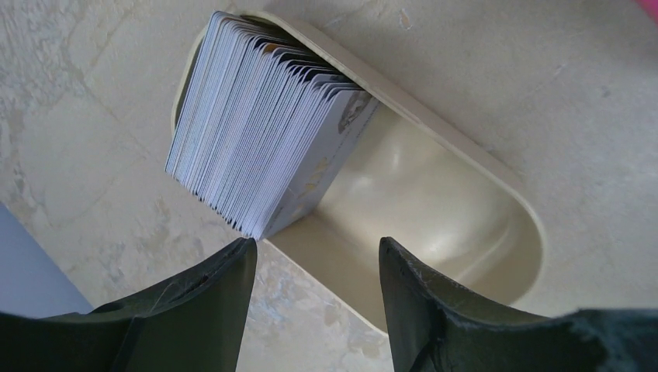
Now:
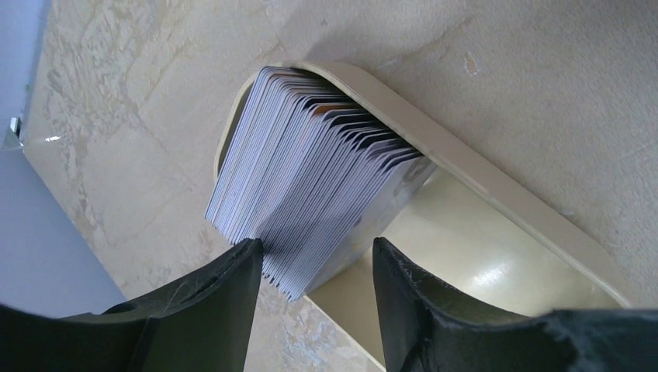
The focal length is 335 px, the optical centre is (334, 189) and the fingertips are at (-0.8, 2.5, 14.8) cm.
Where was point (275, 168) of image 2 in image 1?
[231, 108]
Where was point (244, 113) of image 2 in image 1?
[199, 59]
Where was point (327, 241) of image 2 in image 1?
[281, 177]
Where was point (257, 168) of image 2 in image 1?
[214, 111]
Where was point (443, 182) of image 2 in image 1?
[386, 127]
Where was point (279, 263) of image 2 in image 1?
[240, 204]
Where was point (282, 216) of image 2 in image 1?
[240, 156]
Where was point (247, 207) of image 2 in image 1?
[207, 151]
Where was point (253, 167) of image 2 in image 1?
[211, 111]
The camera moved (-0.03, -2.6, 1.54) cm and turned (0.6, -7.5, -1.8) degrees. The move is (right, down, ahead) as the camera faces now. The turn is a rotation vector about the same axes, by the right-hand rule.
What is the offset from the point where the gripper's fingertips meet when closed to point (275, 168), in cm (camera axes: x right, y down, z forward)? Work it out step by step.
Match in image 1: (231, 108)
Lens distortion: small
Without the rotation = (231, 108) rotated by (-0.6, 7.5, 1.8) degrees = (280, 112)
Shift in y = 112 - 168 = -56 px
Pixels from centre = 112 - 189 = -77 px
Depth = (focal length * move down - pixels from centre * move ahead) / shift = (335 * (-2.6) - (-77) * 1.54) / (-56) = (-871 - (-118.58)) / (-56) = -752.42 / (-56) = 13.4 cm
Right of the camera = (x - centre x) * depth / focal length = (275 - 334) * 13.4 / 335 = -2.4 cm
Down from the camera = (y - centre y) * depth / focal length = (168 - 189) * 13.4 / 335 = -0.8 cm
Offset = (right, down, depth) - fingertips = (-2.4, -0.8, 13.4) - (-0.8, 2.5, 14.8) = (-1.6, -3.3, -1.4) cm
Between the fingers? no
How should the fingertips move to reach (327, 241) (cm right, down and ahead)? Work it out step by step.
Match in image 1: (281, 177)
Lens distortion: small
Without the rotation = (281, 177) rotated by (-0.6, 7.5, 1.8) degrees = (326, 180)
Shift in y = 180 - 241 = -61 px
Pixels from centre = 180 - 189 = -9 px
Depth = (focal length * move down - pixels from centre * move ahead) / shift = (335 * (-2.6) - (-9) * 1.54) / (-61) = (-871 - (-13.86)) / (-61) = -857.14 / (-61) = 14.1 cm
Right of the camera = (x - centre x) * depth / focal length = (327 - 334) * 14.1 / 335 = -0.3 cm
Down from the camera = (y - centre y) * depth / focal length = (241 - 189) * 14.1 / 335 = 2.2 cm
Offset = (right, down, depth) - fingertips = (-0.3, 2.2, 14.1) - (-0.8, 2.5, 14.8) = (0.5, -0.3, -0.7) cm
Between the fingers? yes
